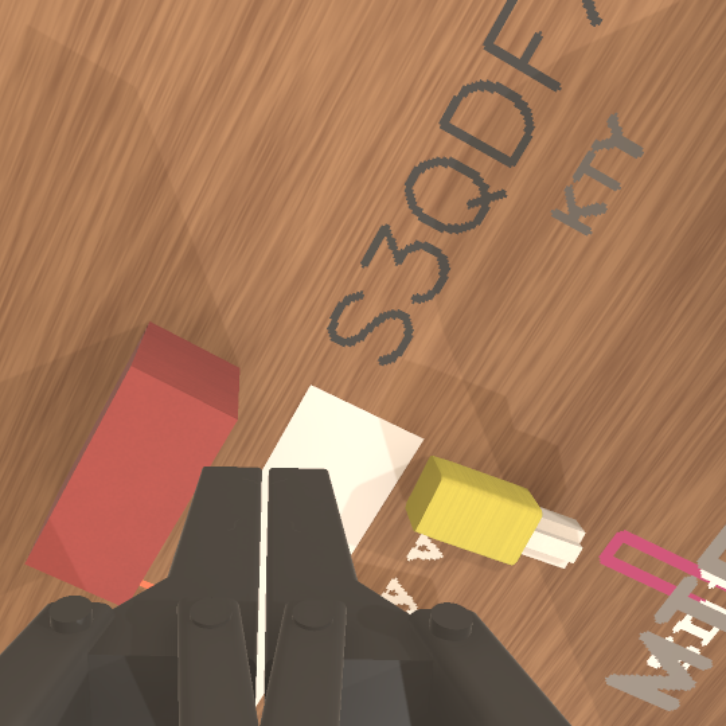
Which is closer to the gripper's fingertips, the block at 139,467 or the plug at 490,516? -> the block
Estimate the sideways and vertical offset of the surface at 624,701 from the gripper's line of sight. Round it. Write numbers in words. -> eleven centimetres right, eleven centimetres down
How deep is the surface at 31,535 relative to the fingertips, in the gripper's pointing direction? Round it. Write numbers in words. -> seven centimetres
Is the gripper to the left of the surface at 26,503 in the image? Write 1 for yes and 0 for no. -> 0
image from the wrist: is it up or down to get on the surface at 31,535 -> down
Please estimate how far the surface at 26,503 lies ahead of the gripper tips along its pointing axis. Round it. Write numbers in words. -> seven centimetres
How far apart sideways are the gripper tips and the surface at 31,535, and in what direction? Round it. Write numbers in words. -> six centimetres left
